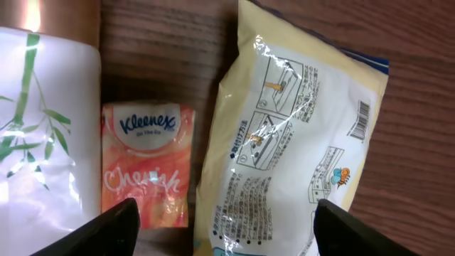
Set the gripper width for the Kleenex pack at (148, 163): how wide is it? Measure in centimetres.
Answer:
around 4.7 cm
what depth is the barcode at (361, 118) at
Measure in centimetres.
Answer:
around 15.2 cm
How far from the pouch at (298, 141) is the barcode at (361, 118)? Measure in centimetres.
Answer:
around 5.3 cm
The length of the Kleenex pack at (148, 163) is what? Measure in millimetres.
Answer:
around 74 mm
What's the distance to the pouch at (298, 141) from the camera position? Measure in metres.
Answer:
around 0.133 m
